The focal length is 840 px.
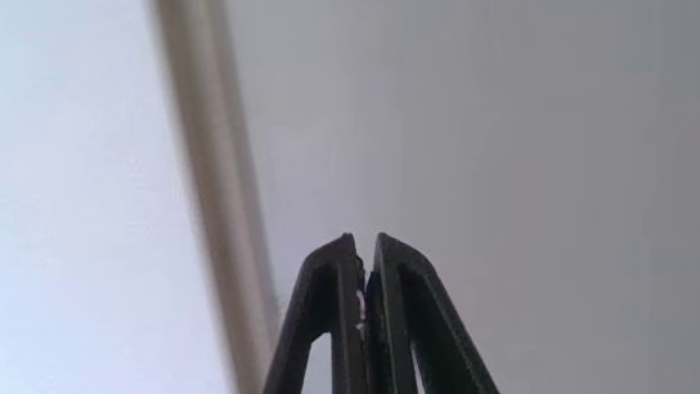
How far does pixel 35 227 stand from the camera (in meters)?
0.62

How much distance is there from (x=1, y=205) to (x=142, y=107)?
146 mm

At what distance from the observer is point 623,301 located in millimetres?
598

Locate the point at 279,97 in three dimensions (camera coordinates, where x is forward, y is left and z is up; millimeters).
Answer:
(585, 50, 67)

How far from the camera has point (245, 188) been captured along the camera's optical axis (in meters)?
0.61

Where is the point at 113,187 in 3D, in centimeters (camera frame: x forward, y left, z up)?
(60.0, 17.2, 0.7)

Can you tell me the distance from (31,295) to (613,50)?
45.6 cm

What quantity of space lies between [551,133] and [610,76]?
0.05 metres

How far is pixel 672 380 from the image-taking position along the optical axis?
61.3cm

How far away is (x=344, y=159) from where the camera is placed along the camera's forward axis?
1.950ft

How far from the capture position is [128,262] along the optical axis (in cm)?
61.9

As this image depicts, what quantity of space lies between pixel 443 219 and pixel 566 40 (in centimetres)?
14.1

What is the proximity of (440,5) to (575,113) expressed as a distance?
0.11 metres

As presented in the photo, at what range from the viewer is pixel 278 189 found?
1.999 ft

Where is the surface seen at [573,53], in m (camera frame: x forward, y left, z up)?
(0.548, -0.136, 0.087)

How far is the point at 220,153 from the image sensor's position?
1.983 feet

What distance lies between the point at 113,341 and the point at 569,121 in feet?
1.23

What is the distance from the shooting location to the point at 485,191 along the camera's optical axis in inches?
23.08
